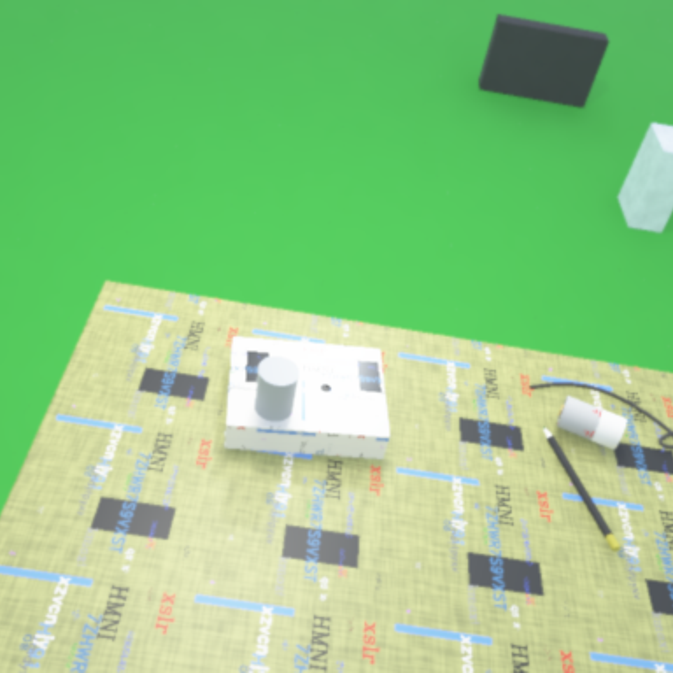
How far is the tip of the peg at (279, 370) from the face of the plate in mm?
48

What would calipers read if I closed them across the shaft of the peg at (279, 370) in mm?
37

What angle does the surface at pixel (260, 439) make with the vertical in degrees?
0

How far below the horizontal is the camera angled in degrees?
41

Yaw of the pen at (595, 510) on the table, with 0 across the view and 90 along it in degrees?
74

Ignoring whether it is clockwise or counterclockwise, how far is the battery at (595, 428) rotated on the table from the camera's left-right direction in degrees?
23

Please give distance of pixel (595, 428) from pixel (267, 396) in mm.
334

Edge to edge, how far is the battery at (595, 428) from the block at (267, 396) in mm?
182

